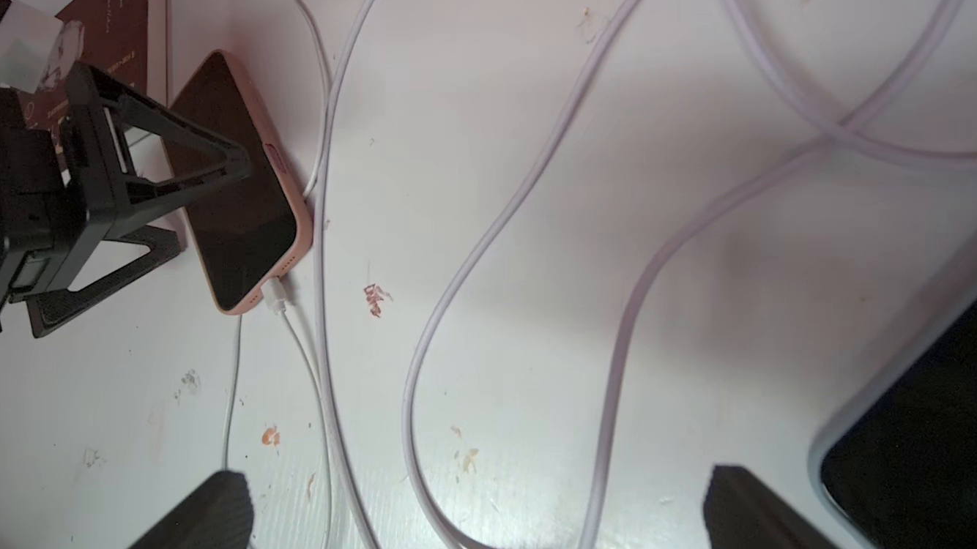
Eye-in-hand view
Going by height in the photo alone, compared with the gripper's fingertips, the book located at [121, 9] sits higher.
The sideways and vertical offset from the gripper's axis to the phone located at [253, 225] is 0.125 m to the left and 0.038 m down.
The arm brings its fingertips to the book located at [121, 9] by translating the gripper 0.274 m to the left, 0.054 m up and 0.344 m forward.
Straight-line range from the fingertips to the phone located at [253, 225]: 0.225 m.
